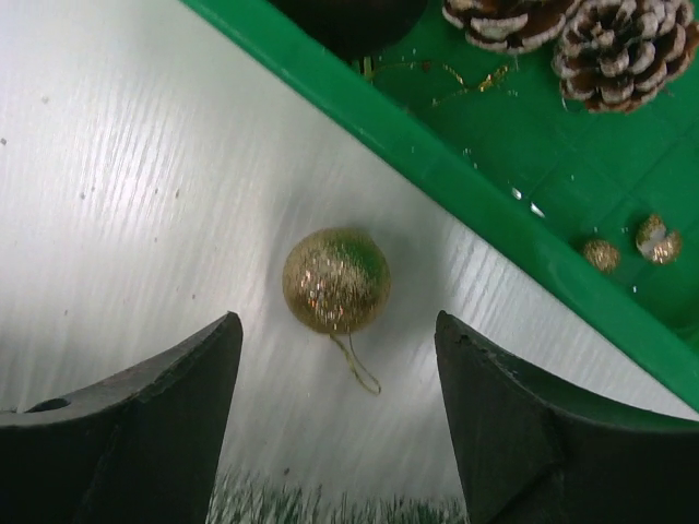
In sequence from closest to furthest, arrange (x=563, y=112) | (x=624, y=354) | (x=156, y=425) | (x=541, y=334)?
1. (x=156, y=425)
2. (x=624, y=354)
3. (x=563, y=112)
4. (x=541, y=334)

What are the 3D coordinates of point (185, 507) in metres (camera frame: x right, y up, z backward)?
(-0.037, -0.055, -0.096)

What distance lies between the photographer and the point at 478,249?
16.5cm

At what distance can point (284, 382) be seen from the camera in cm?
18.4

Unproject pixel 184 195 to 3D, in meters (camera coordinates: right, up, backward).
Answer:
(-0.065, 0.027, -0.168)

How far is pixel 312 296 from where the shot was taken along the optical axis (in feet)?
0.460

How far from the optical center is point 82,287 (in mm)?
179

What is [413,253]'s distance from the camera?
167 millimetres

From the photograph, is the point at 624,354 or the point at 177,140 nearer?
the point at 624,354

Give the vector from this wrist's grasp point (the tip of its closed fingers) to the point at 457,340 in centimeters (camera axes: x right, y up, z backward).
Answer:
(3.4, -0.1, 2.8)

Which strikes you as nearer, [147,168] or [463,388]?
[463,388]

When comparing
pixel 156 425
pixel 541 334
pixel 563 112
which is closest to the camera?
pixel 156 425

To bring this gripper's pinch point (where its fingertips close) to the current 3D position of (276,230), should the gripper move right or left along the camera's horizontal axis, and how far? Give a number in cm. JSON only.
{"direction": "left", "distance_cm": 2.5}

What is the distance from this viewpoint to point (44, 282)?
180mm

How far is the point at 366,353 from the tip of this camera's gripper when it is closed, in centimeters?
3.5

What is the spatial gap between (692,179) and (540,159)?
5.5cm

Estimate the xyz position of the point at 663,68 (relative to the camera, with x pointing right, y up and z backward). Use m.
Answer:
(0.086, 0.054, -0.116)

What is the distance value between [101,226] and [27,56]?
6.7cm

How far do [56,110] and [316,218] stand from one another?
10.8 cm

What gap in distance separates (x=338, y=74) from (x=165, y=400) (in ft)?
0.258

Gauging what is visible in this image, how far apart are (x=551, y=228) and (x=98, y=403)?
15.1 cm

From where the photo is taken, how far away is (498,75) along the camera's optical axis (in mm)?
147

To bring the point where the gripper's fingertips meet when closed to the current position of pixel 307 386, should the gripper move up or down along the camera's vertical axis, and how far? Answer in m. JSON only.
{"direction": "down", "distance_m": 0.032}

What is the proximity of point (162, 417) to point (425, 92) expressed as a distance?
130 mm

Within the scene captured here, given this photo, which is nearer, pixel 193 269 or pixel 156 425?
pixel 156 425

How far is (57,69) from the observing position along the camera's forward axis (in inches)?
6.27

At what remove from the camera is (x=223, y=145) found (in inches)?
6.38
